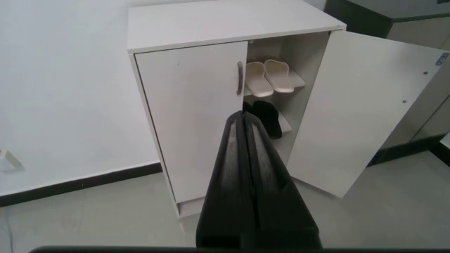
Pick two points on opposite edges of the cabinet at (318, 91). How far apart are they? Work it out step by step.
Physical size ≈ 76.6 cm
Edges: (147, 113), (431, 77)
Size in pixels = √((431 - 147)² + (113 - 77)²) = 286 px
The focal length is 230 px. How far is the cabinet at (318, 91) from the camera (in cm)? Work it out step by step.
Distance = focal length × physical size / size in pixels = 230 × 76.6 / 286 = 61.6 cm
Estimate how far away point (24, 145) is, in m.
0.969
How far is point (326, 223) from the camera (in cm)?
116.0
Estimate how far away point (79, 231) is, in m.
1.102
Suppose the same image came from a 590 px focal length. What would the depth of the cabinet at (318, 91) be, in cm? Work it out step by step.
Distance = focal length × physical size / size in pixels = 590 × 76.6 / 286 = 158.0 cm
